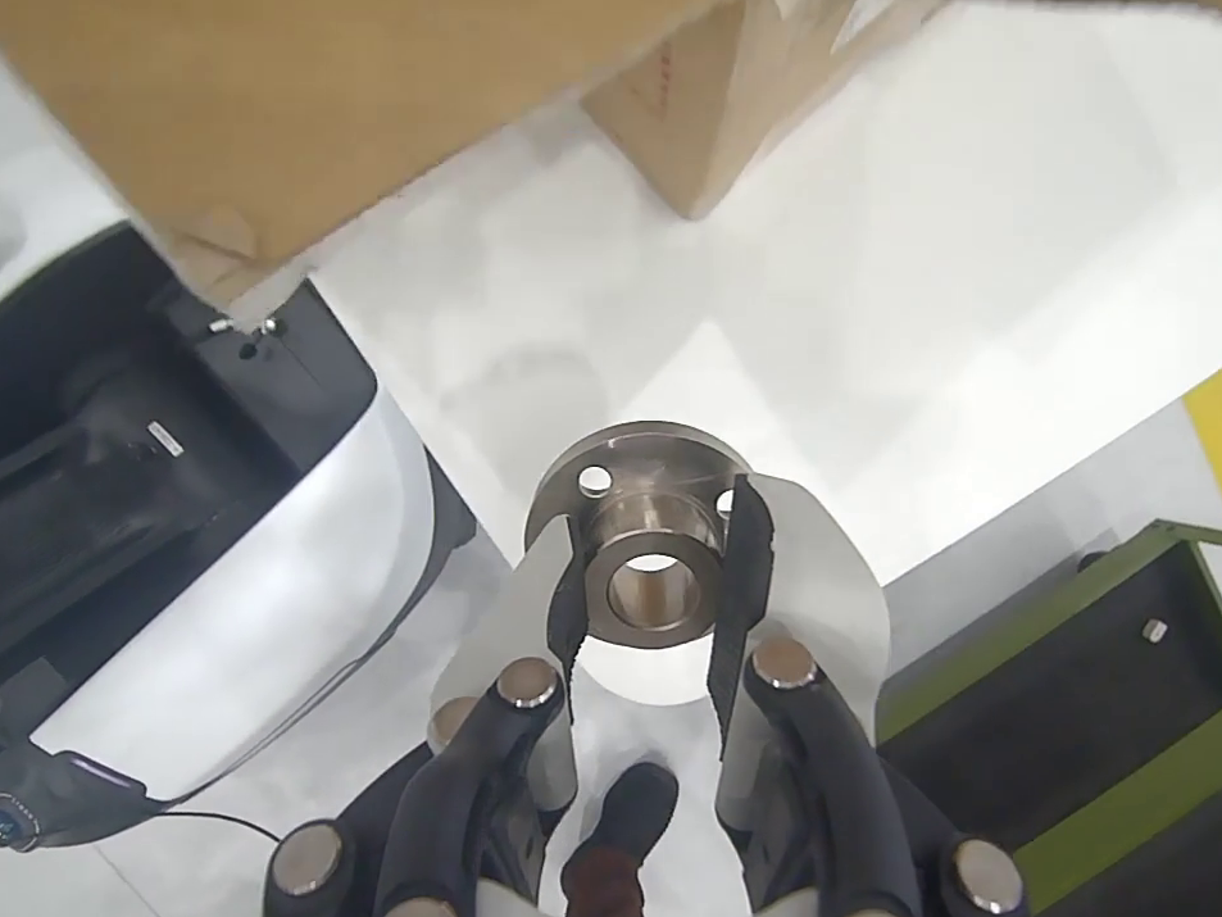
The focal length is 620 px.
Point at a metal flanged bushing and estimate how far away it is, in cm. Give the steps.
Pixel: (641, 490)
Endpoints: (606, 640), (652, 422)
Apparent size = sqrt((652 - 606)**2 + (640 - 422)**2) = 223 px
True size ~ 4.7 cm
Distance = focal length * true size / apparent size = 620 * 4.7 / 223 = 13.1 cm
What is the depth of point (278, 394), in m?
0.656
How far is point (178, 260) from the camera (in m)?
0.090
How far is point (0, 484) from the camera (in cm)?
58.1
